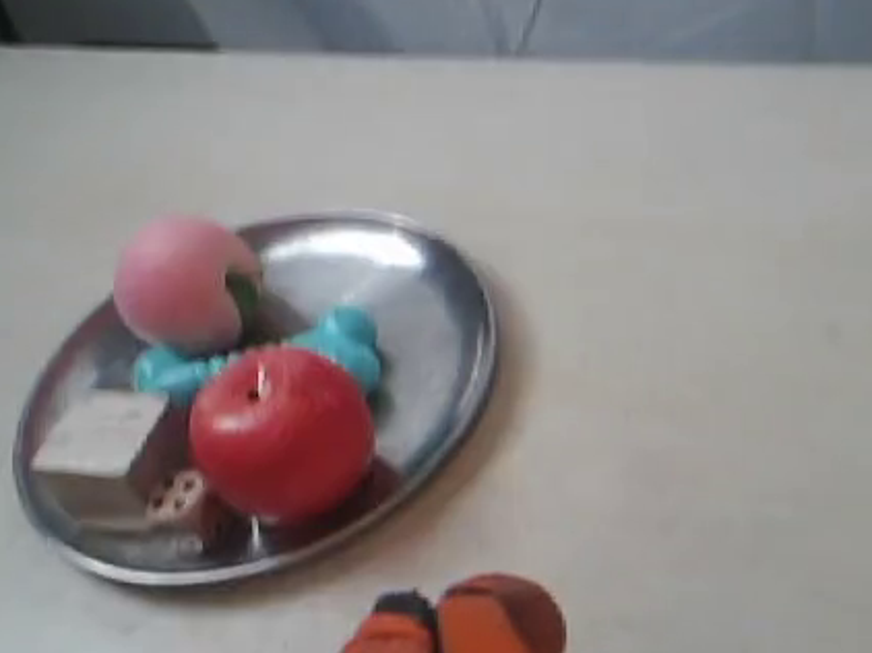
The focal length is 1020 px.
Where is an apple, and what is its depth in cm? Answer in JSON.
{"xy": [282, 428], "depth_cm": 42.5}
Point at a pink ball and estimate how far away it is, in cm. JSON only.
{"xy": [170, 298], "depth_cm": 53.0}
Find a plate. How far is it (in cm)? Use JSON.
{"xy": [383, 263], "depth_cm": 59.0}
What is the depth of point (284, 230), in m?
0.627
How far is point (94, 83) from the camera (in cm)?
87.0
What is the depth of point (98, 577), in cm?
48.3
